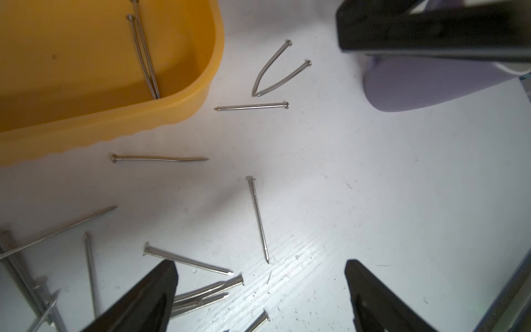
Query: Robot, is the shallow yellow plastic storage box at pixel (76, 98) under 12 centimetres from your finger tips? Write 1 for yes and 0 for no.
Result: 0
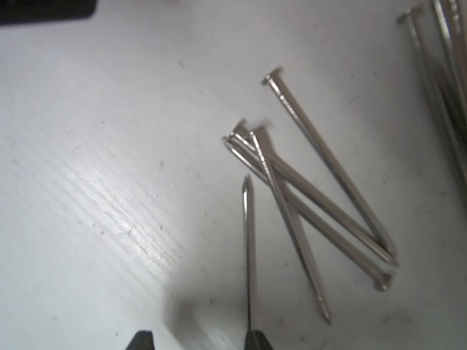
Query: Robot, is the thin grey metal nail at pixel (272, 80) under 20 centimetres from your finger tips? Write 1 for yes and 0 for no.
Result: 1
